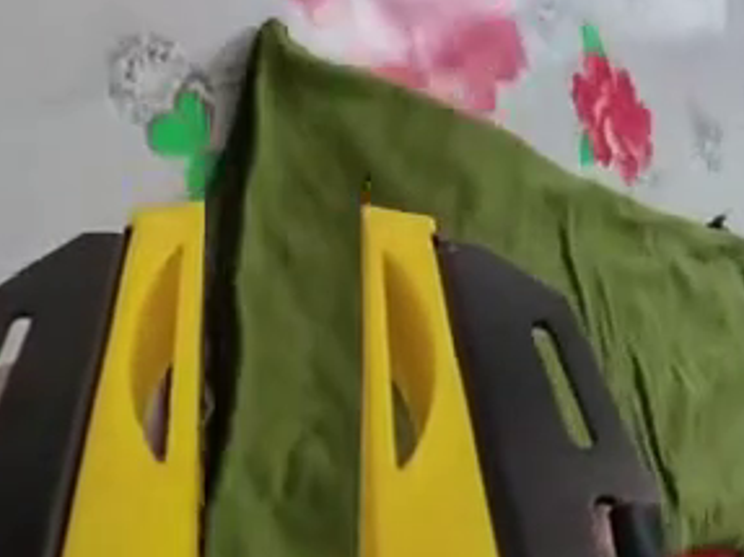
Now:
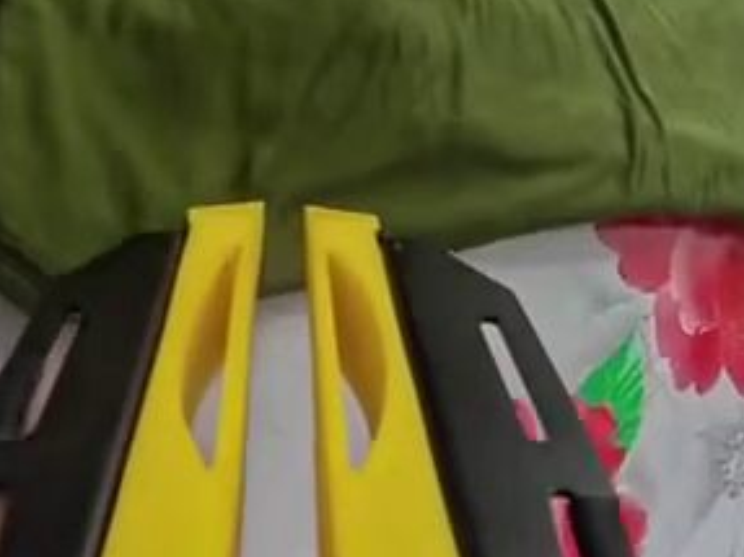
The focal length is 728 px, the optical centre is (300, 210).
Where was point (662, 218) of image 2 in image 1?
out of view
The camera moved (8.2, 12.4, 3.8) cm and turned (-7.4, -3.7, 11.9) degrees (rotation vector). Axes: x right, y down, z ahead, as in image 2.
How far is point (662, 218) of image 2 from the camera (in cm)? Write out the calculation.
Match in image 1: out of view, so can't triangulate
Depth ≈ 32.5 cm
